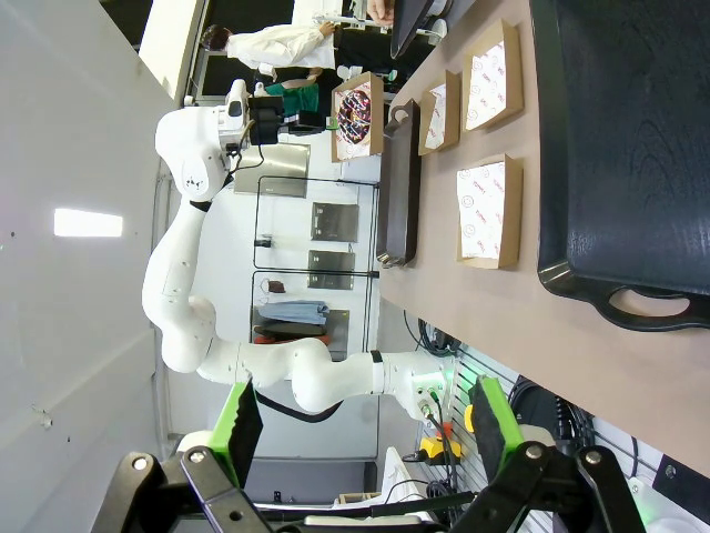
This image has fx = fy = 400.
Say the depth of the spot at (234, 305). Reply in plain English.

The distance between the lens and the spot at (234, 305) is 170.9 in.

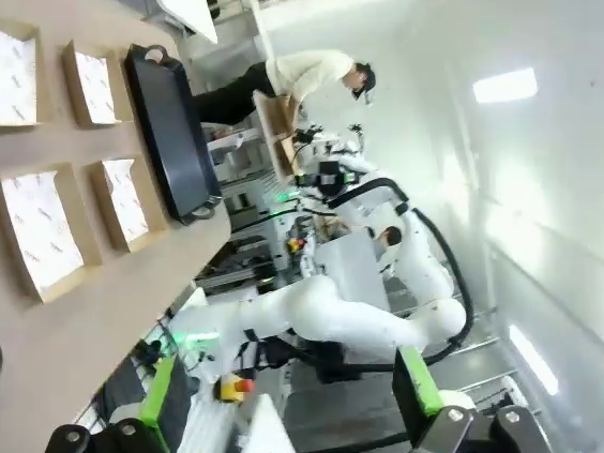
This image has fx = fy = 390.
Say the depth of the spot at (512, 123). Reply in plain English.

The distance between the lens and the spot at (512, 123) is 111.8 in.

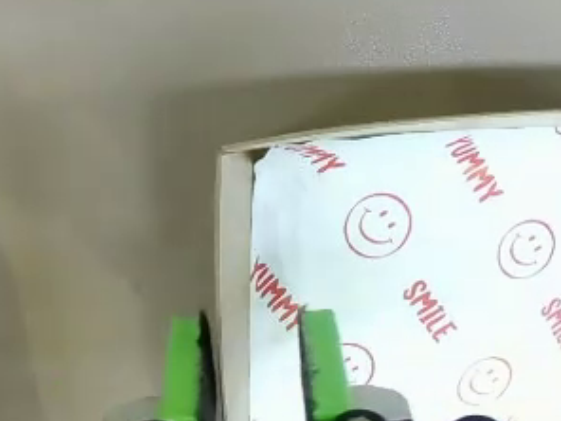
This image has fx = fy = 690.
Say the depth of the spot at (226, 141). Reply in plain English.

The distance between the lens and the spot at (226, 141) is 6.5 in.

